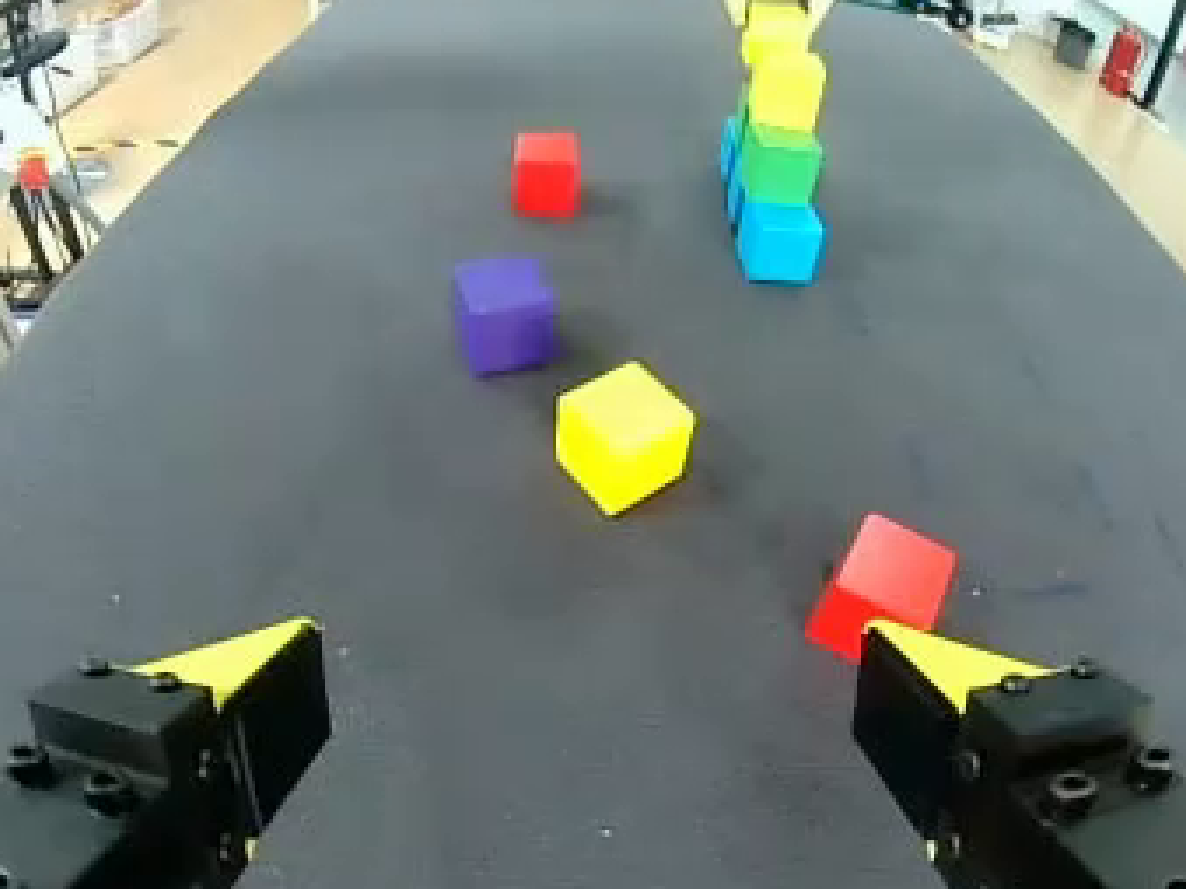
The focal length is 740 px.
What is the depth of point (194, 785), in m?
0.061
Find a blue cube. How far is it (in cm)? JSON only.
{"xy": [778, 239], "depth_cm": 31.7}
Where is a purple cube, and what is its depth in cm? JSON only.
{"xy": [505, 302], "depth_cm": 25.5}
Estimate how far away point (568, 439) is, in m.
0.232
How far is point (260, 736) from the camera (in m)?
0.078
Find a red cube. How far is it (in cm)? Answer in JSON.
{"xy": [893, 575], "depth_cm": 18.5}
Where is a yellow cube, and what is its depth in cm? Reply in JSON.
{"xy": [620, 425], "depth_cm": 21.7}
